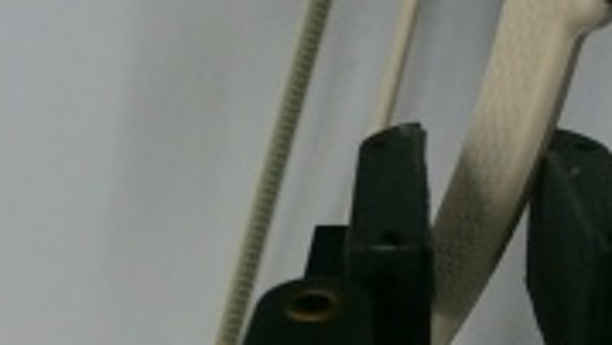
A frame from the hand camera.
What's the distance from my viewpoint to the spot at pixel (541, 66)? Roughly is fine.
It's 9 cm away.
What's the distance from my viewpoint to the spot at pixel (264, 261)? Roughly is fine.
It's 24 cm away.
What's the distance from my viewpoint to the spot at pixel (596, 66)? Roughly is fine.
It's 18 cm away.
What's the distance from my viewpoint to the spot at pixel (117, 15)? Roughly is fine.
It's 35 cm away.
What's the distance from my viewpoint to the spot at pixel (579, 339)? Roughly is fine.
It's 8 cm away.
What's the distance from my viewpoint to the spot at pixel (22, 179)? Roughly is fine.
It's 35 cm away.
